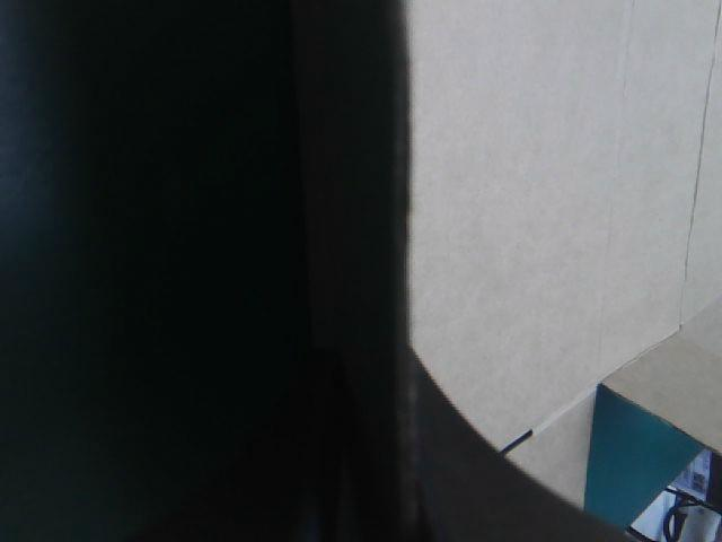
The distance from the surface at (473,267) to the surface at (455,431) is 12.7 cm.
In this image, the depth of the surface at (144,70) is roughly 11.4 cm.
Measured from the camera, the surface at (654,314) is 32.5 cm away.
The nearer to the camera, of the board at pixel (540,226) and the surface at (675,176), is the board at pixel (540,226).
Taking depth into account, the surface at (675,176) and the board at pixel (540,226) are 12.8 cm apart.
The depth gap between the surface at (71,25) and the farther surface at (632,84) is 15.3 cm.
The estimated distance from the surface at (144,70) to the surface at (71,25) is 1.5 cm.
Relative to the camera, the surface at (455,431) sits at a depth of 8.3 cm.
